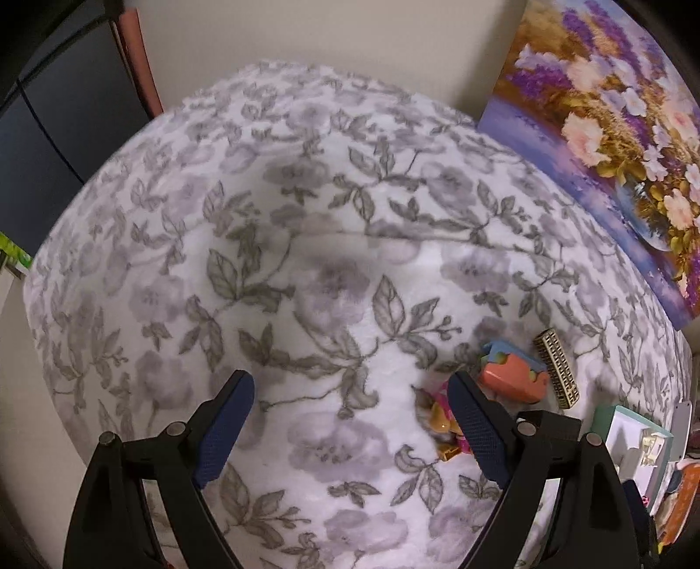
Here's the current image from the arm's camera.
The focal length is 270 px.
- Is the point at (428, 463) nearer to the point the photo was taken from than the point at (505, 198)?
- Yes
- Q: distance between the point at (153, 286) and the point at (272, 500)? No need to be exact. Tell me briefly.
- Roughly 213 millimeters.
- Compute the norm of the vector from the point at (505, 198) to the point at (379, 434). No need to be exact. Answer in a sentence.
- I'd say 286 millimeters.
